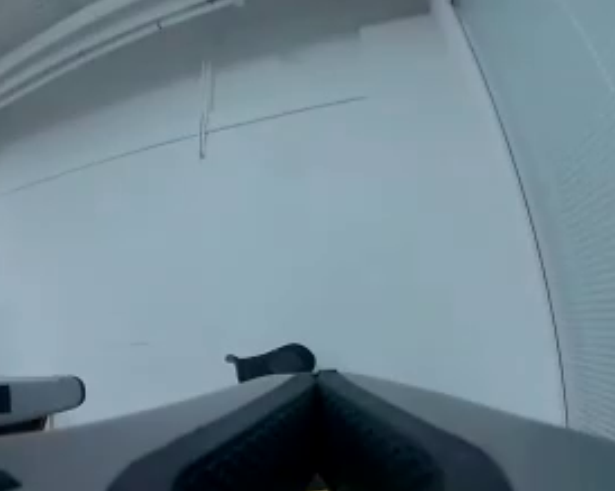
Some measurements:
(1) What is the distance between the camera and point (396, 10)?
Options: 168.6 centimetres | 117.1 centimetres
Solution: 168.6 centimetres
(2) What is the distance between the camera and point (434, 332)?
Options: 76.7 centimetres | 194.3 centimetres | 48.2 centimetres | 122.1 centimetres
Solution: 122.1 centimetres
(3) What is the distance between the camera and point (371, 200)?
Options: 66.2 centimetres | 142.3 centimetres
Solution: 142.3 centimetres
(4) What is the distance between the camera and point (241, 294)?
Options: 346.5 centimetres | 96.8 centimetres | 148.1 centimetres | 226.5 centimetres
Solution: 148.1 centimetres
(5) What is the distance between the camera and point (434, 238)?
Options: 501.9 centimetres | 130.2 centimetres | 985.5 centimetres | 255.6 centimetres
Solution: 130.2 centimetres
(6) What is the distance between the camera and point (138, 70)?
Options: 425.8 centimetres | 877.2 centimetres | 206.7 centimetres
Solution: 206.7 centimetres
